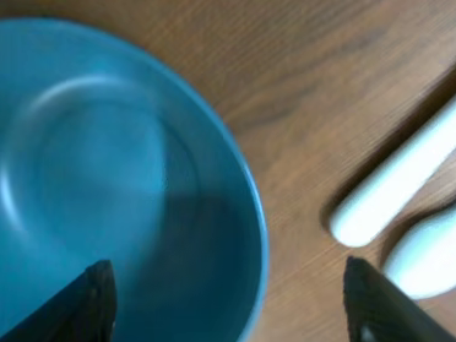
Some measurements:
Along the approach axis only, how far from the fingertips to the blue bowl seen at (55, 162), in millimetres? 118 mm.
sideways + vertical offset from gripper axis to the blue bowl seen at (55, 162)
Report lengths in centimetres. 9.0 cm to the left; 3.2 cm down.
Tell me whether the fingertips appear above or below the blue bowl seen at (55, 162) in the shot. Below.
